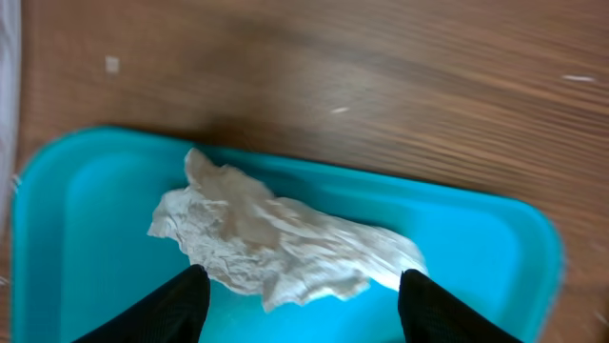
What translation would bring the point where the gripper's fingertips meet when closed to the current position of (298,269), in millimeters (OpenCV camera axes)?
(-3, 17, 67)

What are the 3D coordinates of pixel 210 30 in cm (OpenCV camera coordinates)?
(-4.9, -7.4, 16.0)

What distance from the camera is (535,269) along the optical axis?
190 mm

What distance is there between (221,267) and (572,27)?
0.783 feet

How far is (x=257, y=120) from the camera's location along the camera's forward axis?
0.171m

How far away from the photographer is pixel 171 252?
0.180 meters

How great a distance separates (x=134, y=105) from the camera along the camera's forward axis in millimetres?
163

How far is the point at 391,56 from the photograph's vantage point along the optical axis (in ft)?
0.558

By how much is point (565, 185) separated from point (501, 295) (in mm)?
82

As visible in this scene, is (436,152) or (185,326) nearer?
(185,326)

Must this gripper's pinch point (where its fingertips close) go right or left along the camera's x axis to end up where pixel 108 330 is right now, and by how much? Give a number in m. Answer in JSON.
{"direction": "left", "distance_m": 0.036}

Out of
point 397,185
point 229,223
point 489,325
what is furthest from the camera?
point 397,185

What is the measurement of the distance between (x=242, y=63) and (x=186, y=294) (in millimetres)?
124

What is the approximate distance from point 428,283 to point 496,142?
142 millimetres

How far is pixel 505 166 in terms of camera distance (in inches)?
7.46

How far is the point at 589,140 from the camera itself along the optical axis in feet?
0.626

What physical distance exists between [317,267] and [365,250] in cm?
2.9

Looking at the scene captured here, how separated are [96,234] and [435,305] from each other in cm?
18.1

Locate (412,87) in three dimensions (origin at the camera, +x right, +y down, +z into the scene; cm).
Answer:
(6.0, -4.8, 17.4)

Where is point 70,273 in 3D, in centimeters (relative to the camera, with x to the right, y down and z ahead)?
(-13.6, 5.9, 17.7)

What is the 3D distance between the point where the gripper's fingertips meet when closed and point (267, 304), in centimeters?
8.0

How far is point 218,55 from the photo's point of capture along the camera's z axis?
16.2 cm

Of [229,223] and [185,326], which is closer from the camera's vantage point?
[185,326]

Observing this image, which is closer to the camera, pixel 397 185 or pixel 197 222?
pixel 197 222

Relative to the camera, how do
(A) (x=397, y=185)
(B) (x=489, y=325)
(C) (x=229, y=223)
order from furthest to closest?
(A) (x=397, y=185) → (C) (x=229, y=223) → (B) (x=489, y=325)

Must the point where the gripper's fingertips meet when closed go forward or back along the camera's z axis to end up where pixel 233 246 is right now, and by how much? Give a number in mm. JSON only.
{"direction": "forward", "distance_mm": 60}

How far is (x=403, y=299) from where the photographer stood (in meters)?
0.093
